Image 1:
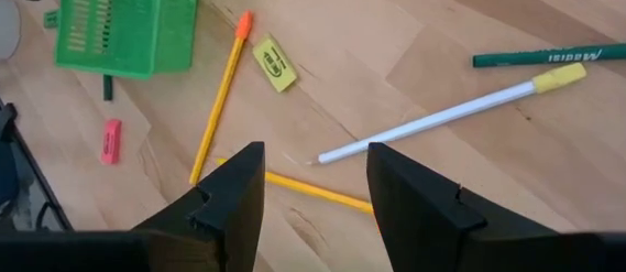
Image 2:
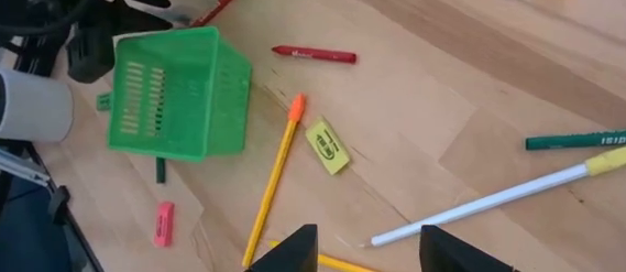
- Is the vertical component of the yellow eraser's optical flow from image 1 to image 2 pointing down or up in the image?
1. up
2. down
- 2.
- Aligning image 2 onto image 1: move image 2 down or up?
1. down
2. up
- 2.
